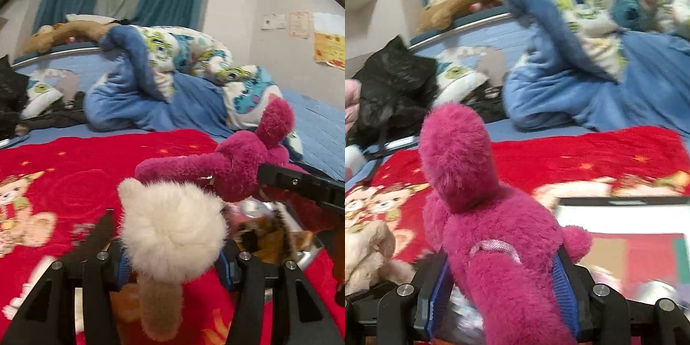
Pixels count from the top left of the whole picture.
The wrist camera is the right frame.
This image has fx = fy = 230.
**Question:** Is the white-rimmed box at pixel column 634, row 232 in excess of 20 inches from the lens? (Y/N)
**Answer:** N

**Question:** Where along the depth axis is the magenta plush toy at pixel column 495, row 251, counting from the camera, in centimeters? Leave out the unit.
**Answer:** 9.0

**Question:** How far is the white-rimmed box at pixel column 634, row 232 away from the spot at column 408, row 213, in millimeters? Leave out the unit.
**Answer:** 427

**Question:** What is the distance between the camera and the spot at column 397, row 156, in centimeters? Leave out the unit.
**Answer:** 75.5

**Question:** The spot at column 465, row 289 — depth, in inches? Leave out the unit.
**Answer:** 3.5

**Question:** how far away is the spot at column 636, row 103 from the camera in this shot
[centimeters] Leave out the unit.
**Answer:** 57.7

